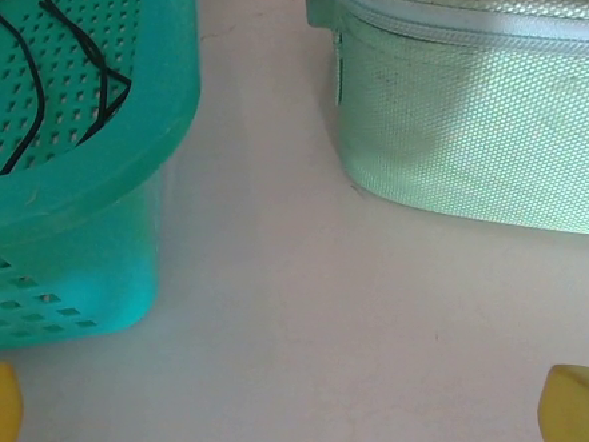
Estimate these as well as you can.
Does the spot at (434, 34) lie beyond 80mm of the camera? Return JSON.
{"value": true}
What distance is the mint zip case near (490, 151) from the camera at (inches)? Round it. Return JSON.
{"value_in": 7}
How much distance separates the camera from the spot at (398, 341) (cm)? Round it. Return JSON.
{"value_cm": 17}
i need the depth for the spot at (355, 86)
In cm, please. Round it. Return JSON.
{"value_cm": 18}
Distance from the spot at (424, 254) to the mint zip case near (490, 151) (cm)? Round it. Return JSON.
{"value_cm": 4}
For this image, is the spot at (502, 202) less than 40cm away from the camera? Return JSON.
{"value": true}
